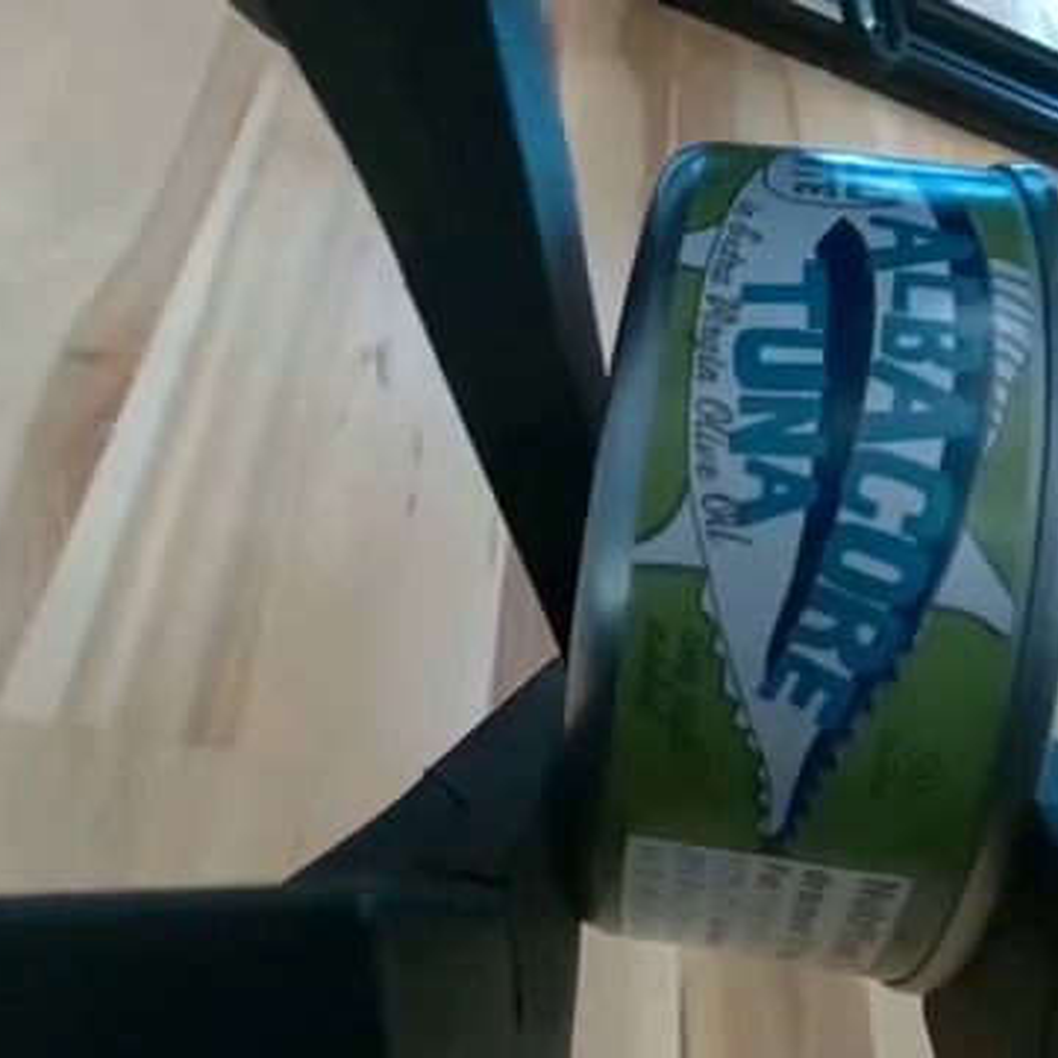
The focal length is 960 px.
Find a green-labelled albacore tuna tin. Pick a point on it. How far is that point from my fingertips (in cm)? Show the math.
Where the fingertips would meet: at (749, 697), depth ≈ 10.9 cm
Green-labelled albacore tuna tin: at (827, 592), depth ≈ 6.5 cm
Ahead = object depth − fingertip depth = 6.5 − 10.9 = -4.4 cm
Right of the fingertips ≈ 0.1 cm
Down from the fingertips ≈ -1.5 cm
Distance = √(ahead² + right² + down²) = √((-4.4)² + 0.1² + (-1.5)²) = 4.6 cm
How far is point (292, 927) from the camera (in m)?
0.035
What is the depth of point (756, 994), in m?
0.193
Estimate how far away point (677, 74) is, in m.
0.367
